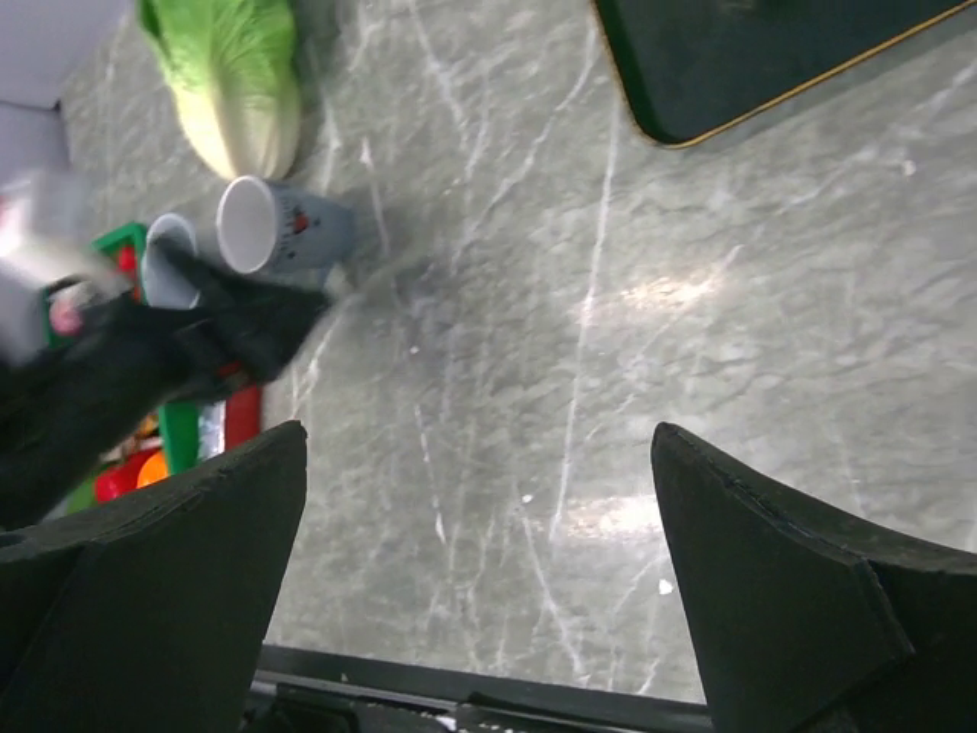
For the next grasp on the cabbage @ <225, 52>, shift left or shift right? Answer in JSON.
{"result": "left"}
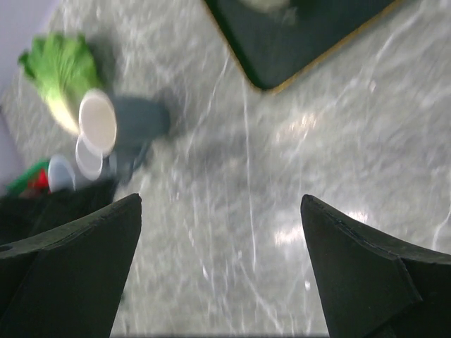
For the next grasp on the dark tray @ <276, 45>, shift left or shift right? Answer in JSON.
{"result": "right"}
